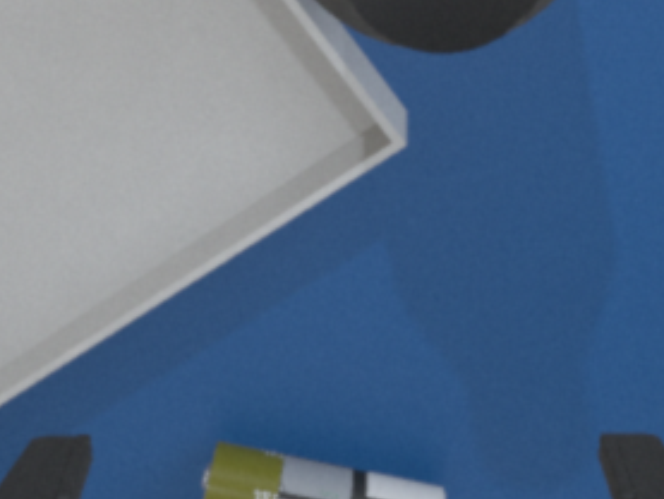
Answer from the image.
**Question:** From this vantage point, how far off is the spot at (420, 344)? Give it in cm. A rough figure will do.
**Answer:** About 34 centimeters.

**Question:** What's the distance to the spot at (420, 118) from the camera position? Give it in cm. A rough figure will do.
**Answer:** About 31 centimeters.

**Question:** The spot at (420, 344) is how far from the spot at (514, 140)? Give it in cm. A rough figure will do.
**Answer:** About 7 centimeters.

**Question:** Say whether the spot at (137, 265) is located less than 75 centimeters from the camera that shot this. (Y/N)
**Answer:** Y.

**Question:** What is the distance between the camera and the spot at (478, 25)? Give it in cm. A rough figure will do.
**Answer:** About 16 centimeters.

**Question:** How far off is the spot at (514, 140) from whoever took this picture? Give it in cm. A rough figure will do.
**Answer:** About 31 centimeters.

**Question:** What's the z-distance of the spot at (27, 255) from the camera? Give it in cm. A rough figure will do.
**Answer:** About 33 centimeters.

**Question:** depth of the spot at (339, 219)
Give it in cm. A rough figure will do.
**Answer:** About 33 centimeters.

